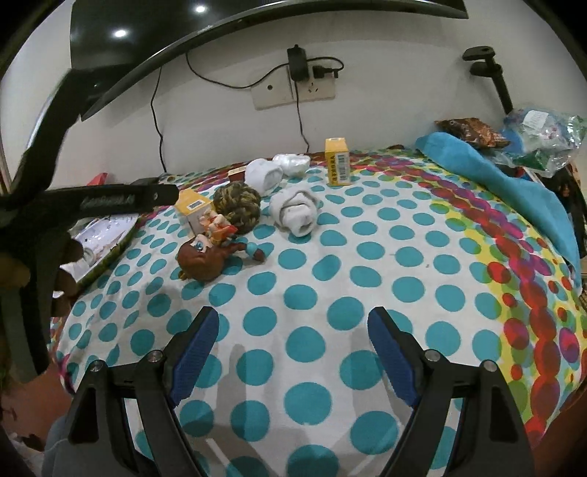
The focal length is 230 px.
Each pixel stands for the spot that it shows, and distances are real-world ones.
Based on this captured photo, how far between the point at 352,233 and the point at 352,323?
98 mm

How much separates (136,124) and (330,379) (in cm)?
72.9

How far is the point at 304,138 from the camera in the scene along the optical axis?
446mm

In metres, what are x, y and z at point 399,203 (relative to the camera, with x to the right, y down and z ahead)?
(0.123, -0.053, 0.236)

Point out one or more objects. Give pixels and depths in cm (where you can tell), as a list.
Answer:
- yarn ball (237, 207): 22.2 cm
- blue cloth (495, 176)
- brown-haired doll (209, 253): 17.4 cm
- upright yellow box (338, 161): 27.5 cm
- sock roll (295, 211): 20.9 cm

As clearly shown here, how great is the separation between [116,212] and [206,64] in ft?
1.535

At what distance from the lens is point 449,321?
0.116 meters

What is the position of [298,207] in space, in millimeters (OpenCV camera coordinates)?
(5, -40, 212)

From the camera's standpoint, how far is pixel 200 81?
15.00 inches

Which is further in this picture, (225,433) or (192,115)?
(192,115)

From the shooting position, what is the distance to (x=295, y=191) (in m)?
0.218

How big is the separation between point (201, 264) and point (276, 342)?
0.087 metres

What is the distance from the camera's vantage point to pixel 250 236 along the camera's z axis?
0.234m

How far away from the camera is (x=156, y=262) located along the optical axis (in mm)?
231

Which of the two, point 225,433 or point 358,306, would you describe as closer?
point 225,433

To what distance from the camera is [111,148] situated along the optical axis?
0.514 meters

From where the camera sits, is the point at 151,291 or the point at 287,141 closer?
the point at 151,291

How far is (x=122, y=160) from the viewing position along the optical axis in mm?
539
